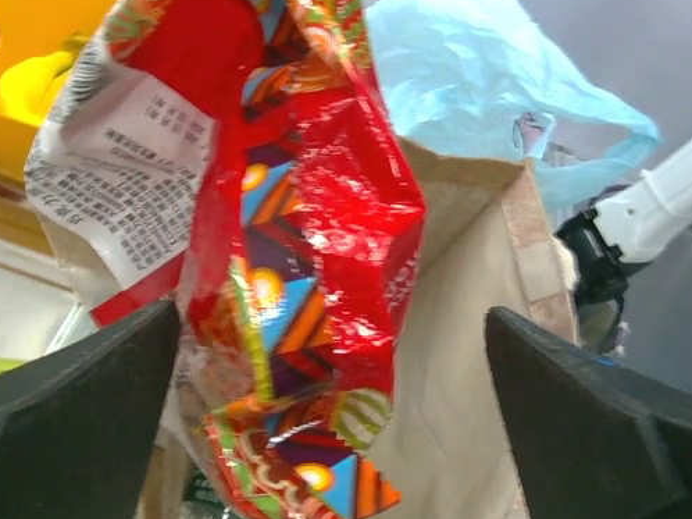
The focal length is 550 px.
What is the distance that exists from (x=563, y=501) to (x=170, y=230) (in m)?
0.128

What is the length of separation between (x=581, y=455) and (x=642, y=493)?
0.70 inches

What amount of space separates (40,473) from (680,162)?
21.05 inches

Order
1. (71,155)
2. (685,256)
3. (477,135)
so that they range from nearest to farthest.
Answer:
(71,155) → (477,135) → (685,256)

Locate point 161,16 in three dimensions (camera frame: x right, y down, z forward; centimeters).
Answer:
(-4.4, -5.8, 12.8)

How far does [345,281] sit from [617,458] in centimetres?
5.7

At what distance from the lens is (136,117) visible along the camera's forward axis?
0.478 feet

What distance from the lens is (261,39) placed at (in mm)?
136

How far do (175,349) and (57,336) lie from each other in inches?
15.66

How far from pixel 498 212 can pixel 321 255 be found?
314 millimetres

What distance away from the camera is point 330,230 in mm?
116

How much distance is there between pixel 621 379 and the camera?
94mm

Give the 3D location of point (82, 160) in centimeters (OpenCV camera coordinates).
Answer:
(-7.5, -2.8, 15.2)

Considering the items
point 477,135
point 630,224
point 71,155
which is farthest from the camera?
point 630,224

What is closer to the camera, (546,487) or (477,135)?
(546,487)

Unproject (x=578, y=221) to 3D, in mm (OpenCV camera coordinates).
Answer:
(240, -39, 564)

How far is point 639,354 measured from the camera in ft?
2.209

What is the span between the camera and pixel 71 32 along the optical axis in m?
0.600

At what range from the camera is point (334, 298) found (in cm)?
11.1

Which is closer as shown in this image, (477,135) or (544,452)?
(544,452)

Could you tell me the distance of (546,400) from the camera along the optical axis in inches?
4.19

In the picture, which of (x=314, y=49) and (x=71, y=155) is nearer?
(x=314, y=49)

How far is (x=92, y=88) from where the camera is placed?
0.447 ft
